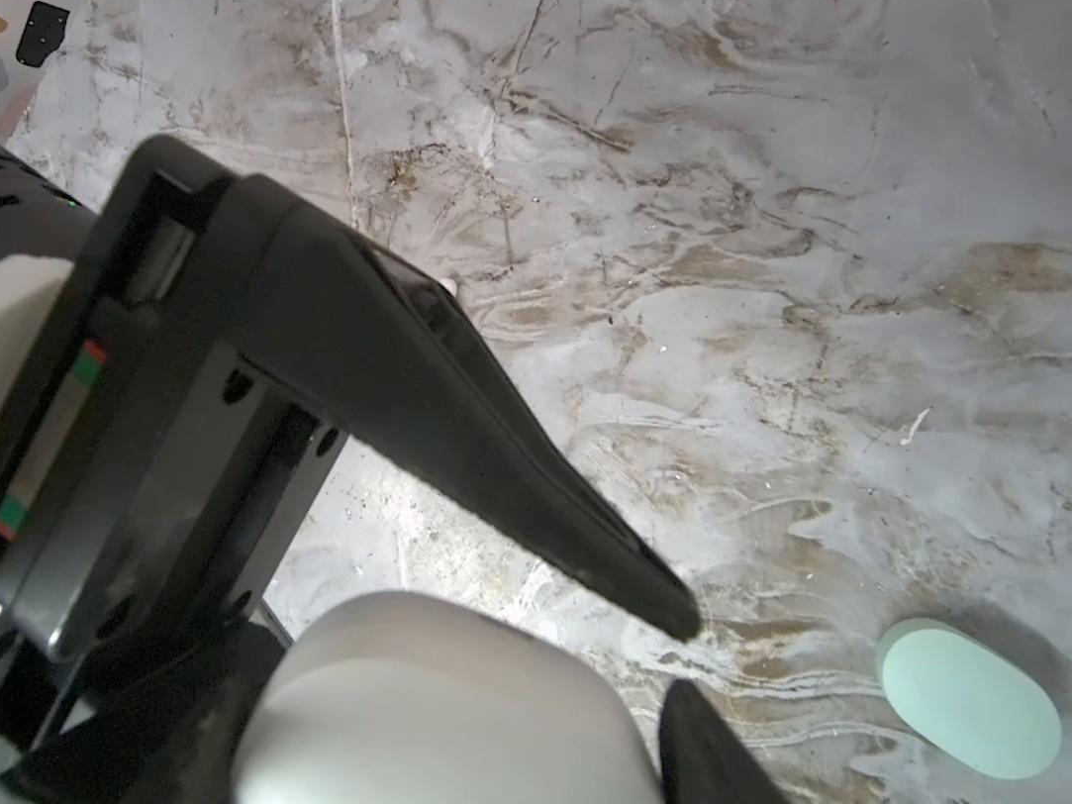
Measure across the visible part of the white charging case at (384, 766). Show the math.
True size ≈ 5.3 cm
Endpoints: (235, 766), (650, 766)
Size in the image = 650 - 235 = 415 px
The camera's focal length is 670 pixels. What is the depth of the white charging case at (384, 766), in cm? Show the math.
Depth = focal length × true size / size in the image = 670 × 5.3 / 415 = 8.6 cm
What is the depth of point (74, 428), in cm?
9.4
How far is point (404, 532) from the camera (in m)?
0.383
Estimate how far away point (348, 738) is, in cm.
8.1
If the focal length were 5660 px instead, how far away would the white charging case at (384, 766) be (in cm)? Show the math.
Depth = focal length × true size / size in the image = 5660 × 5.3 / 415 = 72.3 cm
